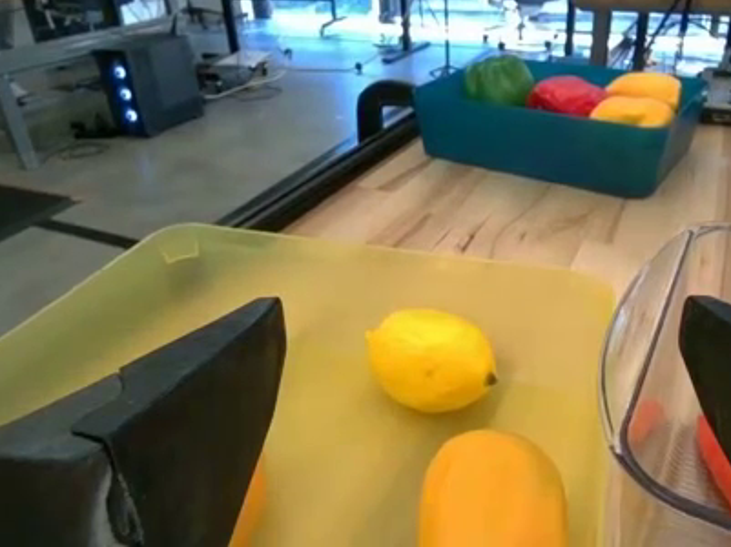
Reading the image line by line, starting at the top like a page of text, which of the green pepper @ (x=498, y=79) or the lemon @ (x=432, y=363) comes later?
the lemon

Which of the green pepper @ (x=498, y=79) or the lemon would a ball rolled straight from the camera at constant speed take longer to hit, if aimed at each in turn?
the green pepper

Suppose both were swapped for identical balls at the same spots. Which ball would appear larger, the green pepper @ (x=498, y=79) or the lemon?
the lemon

